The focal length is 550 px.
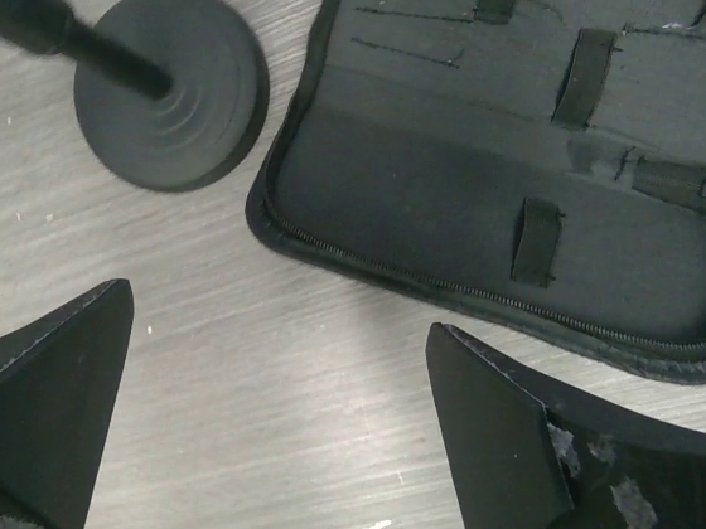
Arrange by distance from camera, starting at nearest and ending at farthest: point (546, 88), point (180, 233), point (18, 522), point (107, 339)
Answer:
point (18, 522) → point (107, 339) → point (546, 88) → point (180, 233)

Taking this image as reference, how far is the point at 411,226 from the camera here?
267 mm

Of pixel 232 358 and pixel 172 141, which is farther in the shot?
pixel 232 358

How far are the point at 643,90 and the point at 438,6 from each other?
103 mm

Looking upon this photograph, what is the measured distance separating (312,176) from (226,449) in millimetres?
161

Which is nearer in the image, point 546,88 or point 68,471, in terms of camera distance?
point 68,471

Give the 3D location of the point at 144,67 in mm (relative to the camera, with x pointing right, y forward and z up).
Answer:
(-98, 246, 93)

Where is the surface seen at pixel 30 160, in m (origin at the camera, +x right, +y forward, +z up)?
(-0.192, 0.304, 0.062)

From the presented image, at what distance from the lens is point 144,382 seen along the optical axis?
30.5 cm

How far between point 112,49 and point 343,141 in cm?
11.6

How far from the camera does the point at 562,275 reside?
0.254 m

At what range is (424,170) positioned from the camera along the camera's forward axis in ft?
0.904

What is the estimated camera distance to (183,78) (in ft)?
0.897

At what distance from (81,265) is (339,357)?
16.1cm

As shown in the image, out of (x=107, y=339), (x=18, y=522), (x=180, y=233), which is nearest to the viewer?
(x=18, y=522)

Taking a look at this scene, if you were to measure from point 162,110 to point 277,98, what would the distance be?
6.1 centimetres

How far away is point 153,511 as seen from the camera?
0.310m

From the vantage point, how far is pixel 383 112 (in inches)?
11.08

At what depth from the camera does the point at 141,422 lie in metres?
0.307

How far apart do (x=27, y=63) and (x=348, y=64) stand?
191 mm

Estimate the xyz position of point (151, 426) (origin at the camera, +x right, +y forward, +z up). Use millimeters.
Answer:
(-118, 306, -95)

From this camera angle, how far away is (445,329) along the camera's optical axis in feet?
0.461

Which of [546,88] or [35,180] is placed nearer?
[546,88]
